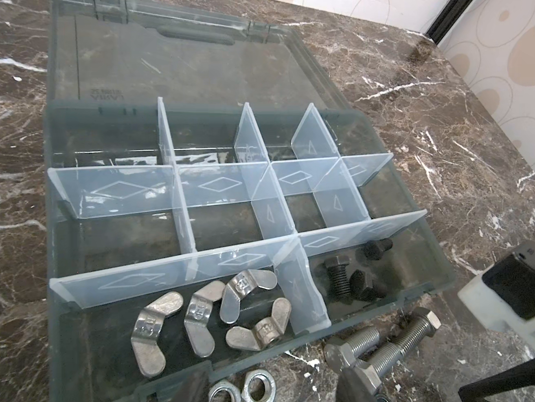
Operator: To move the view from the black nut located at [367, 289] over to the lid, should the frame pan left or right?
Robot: left
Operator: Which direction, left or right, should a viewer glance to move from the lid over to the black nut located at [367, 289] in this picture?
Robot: right
